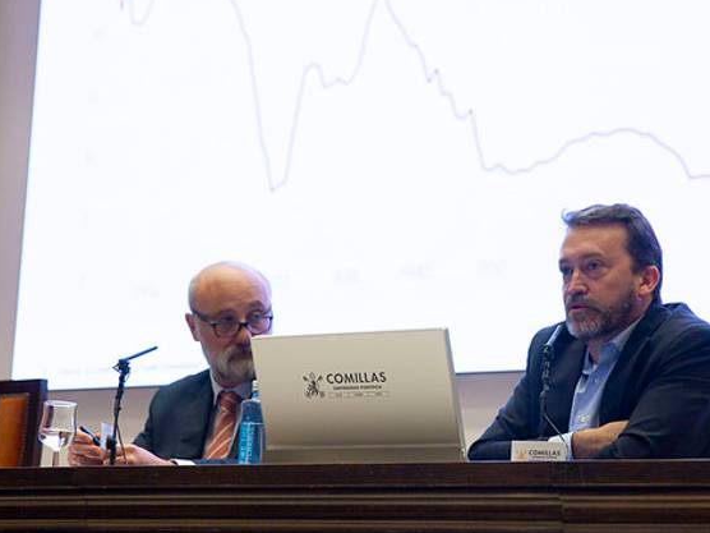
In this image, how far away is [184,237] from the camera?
405 cm

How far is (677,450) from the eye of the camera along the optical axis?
2373 millimetres

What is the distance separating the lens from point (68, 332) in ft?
13.9

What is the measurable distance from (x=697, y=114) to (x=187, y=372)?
1564 millimetres

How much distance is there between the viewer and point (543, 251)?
138 inches

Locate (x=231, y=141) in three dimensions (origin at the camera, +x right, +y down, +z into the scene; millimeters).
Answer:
(-347, -353, 4023)

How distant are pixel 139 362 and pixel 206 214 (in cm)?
47

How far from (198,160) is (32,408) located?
973 mm

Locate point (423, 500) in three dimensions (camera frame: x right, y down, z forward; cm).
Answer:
(9, 31, 185)

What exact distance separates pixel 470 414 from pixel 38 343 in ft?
4.71

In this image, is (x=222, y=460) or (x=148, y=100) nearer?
(x=222, y=460)

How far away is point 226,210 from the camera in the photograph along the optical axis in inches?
157

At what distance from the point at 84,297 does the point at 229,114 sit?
0.71 metres

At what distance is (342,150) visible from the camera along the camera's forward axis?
12.6 ft

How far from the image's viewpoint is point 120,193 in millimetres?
4205

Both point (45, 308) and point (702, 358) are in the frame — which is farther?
point (45, 308)

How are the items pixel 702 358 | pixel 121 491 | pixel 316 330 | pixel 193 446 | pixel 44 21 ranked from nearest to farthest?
pixel 121 491
pixel 702 358
pixel 193 446
pixel 316 330
pixel 44 21

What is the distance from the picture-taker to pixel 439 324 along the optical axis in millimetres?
3576

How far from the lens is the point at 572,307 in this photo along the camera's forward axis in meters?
2.75

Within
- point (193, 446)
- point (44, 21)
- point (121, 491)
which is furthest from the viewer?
point (44, 21)

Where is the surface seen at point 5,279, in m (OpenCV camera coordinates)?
(-1.09, 0.04, 4.52)

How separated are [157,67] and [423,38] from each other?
884 millimetres

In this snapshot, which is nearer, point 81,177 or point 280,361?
point 280,361
